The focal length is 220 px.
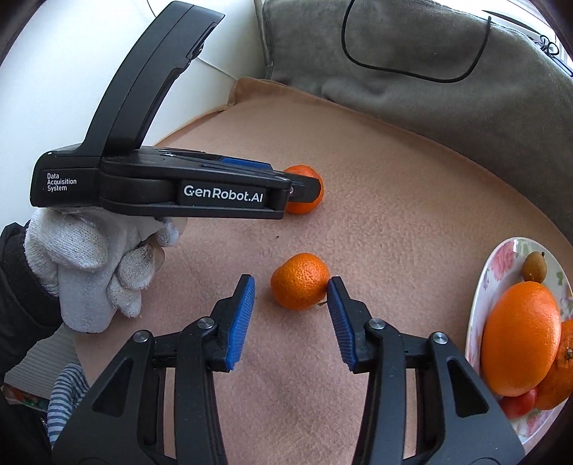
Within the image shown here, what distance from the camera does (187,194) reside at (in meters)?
0.08

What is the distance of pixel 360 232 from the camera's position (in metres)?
0.17

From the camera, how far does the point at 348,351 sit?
70mm

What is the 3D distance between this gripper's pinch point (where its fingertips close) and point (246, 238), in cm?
6.7

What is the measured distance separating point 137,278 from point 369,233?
6.56 inches

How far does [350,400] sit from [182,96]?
42.3 cm

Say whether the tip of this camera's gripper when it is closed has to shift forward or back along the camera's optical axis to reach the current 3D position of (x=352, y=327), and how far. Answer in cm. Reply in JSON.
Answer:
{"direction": "back", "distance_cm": 5.2}

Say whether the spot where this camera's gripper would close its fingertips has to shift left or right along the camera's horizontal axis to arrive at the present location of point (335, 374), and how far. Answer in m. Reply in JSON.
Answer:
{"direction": "right", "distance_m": 0.027}

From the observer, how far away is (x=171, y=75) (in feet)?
0.22

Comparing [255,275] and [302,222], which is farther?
[302,222]

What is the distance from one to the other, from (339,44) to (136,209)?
309 millimetres

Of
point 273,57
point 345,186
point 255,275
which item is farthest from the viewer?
point 273,57

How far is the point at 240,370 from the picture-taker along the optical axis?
11.5cm

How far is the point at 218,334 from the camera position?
7.1 centimetres

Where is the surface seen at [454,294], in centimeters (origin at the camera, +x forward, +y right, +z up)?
(12.6, 12.6, -5.2)

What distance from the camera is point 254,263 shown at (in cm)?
16.5

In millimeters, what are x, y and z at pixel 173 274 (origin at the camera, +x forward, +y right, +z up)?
(163, -95, -41)

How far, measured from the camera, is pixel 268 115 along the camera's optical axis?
0.31m

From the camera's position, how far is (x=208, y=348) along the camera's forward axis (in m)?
0.06

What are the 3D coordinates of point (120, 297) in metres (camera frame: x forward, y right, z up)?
(0.102, -0.104, -0.045)

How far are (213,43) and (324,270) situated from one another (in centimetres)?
38.0

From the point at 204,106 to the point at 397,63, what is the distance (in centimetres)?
30.9

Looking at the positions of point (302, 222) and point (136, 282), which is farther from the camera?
point (302, 222)

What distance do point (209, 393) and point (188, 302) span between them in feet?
0.39

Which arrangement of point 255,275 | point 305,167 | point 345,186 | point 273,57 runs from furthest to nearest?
point 273,57 → point 345,186 → point 305,167 → point 255,275

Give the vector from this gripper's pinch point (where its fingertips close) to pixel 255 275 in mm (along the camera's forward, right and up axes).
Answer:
(29, -25, 0)

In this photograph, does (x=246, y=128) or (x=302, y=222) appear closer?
(x=302, y=222)
